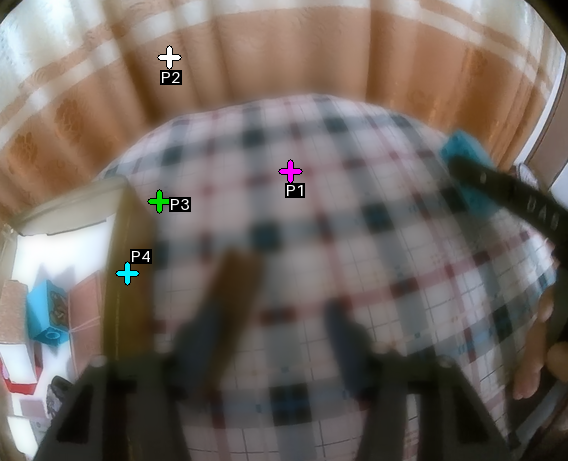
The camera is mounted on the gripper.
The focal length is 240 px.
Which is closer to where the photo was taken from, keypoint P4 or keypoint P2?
Keypoint P4, it seems.
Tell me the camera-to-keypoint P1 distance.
Somewhere near 0.189 m.
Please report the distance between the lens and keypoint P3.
I'd say 0.182 m.
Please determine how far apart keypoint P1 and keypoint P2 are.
The distance is about 0.236 m.
